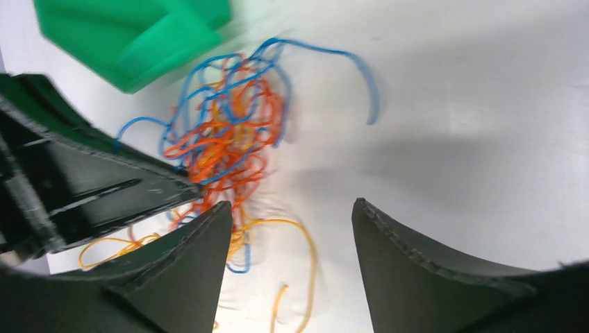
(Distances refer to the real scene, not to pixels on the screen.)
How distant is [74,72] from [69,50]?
18.6 cm

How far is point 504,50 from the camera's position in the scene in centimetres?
12.4

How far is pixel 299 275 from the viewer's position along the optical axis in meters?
0.21

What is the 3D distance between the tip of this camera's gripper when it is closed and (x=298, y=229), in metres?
0.06

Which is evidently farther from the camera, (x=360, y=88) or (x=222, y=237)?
(x=360, y=88)

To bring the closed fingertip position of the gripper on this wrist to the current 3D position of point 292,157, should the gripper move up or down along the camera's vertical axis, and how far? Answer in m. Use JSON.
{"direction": "up", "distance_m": 0.023}

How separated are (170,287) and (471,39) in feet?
0.50

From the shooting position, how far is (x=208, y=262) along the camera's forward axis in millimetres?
106

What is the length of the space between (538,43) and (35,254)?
0.27 metres

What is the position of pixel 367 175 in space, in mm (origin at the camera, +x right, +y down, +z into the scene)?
(43, 6, 169)

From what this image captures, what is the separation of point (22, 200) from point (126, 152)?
0.06 meters

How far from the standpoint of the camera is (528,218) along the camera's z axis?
0.419ft

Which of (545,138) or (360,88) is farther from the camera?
(360,88)

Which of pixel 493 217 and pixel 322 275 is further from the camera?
pixel 322 275

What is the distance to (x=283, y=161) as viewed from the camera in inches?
7.97

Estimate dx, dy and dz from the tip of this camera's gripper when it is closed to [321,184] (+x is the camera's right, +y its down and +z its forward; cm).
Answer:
(2.0, -0.5, 3.8)

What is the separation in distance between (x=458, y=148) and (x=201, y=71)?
0.19 metres

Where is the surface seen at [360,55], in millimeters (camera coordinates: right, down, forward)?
(38, -59, 161)

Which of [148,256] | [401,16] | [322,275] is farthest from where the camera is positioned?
[322,275]

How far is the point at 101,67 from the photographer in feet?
0.76

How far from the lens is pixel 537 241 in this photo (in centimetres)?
12.7

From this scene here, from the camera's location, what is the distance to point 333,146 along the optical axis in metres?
0.18

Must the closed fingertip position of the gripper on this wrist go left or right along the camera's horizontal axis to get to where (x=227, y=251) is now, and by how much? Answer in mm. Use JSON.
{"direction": "left", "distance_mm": 28}

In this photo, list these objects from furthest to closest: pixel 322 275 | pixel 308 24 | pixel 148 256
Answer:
1. pixel 322 275
2. pixel 308 24
3. pixel 148 256

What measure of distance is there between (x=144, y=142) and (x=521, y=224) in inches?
12.08

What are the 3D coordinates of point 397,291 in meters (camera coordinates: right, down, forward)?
(0.031, 0.037, 0.085)

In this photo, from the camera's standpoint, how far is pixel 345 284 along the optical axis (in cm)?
18.8
